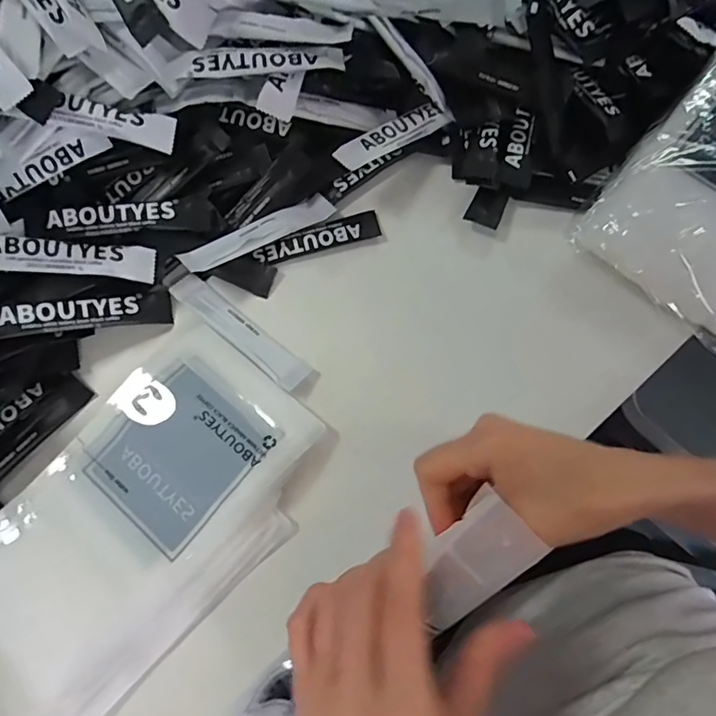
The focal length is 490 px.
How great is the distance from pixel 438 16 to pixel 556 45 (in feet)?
0.29

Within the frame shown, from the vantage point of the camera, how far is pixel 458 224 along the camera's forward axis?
0.37 m

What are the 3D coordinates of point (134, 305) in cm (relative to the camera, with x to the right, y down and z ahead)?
(-15.9, -3.7, 35.1)

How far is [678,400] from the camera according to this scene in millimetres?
784

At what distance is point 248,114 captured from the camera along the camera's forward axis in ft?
1.19

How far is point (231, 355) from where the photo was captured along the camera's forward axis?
34.8 cm

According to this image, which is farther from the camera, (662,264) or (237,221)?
(237,221)

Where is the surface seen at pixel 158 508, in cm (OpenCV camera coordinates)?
(-12.8, 9.6, 31.4)

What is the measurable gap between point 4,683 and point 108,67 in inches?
15.32

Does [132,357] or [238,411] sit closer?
[238,411]

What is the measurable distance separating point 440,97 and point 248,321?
0.22m

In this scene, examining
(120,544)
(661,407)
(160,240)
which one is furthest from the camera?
(661,407)

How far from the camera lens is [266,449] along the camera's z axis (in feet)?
1.04

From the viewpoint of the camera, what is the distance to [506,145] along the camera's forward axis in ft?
1.22

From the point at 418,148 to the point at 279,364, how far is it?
20.4 cm

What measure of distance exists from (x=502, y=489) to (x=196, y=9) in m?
0.35

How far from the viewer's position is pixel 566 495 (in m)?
0.24

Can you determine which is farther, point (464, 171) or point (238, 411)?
point (464, 171)

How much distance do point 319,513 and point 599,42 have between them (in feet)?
1.26

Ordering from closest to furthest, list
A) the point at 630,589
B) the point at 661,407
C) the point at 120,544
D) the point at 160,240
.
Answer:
1. the point at 120,544
2. the point at 160,240
3. the point at 630,589
4. the point at 661,407

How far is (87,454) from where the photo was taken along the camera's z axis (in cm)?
32.5

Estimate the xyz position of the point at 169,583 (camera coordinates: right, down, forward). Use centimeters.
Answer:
(-11.7, 14.0, 30.5)

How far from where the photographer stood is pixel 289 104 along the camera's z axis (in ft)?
1.12
